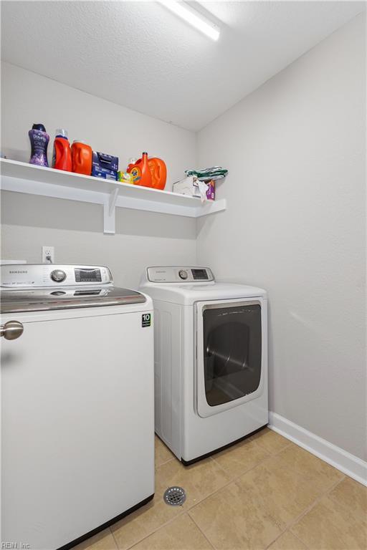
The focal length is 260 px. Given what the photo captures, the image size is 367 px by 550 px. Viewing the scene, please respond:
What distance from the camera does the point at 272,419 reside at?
1.81 metres

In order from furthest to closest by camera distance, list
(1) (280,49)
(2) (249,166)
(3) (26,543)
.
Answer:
(2) (249,166) > (1) (280,49) > (3) (26,543)

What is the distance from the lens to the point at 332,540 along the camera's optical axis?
1.07 metres

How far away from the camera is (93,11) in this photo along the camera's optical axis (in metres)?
1.34

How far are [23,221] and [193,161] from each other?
5.37 ft

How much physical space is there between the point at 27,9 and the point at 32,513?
2.31 meters

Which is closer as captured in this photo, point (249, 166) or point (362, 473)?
point (362, 473)

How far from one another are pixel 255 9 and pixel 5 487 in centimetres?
238

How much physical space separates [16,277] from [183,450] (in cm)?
133

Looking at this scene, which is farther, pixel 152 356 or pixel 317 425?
pixel 317 425

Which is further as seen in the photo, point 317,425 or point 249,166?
point 249,166

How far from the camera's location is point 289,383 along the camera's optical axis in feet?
5.62

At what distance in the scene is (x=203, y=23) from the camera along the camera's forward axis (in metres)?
1.37

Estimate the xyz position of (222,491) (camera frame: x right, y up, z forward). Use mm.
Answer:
(198, -1102, 1298)

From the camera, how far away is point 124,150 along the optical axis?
2107 millimetres

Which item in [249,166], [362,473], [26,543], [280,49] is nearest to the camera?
[26,543]

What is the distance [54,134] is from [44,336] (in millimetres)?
1553

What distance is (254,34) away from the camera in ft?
4.87

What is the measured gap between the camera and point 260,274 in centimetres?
190

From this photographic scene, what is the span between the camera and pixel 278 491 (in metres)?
1.29

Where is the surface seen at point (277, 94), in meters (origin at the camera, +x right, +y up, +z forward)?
(0.65, 1.26, 1.78)

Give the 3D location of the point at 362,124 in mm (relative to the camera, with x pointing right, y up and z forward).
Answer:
(940, 789, 1343)

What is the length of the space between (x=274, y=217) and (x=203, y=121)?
124cm
